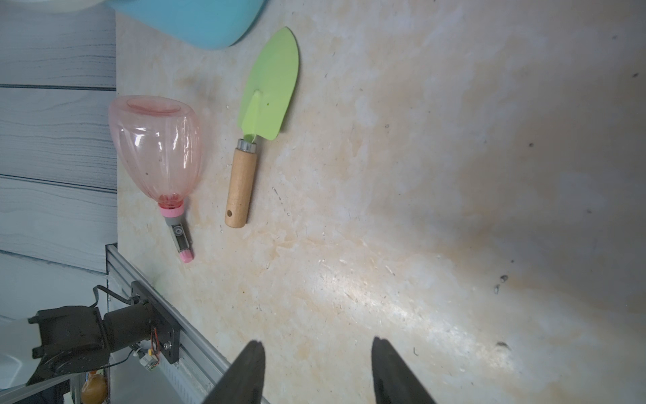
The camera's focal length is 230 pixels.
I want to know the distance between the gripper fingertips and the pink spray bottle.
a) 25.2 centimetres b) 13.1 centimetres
a
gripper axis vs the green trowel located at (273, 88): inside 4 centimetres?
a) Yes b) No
b
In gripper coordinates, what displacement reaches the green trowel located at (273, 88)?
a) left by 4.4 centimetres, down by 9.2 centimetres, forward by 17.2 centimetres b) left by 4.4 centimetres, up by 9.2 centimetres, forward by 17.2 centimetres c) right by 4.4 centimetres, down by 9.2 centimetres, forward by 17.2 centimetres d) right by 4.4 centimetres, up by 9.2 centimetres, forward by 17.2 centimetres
b
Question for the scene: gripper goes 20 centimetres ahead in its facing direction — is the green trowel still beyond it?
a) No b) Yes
a
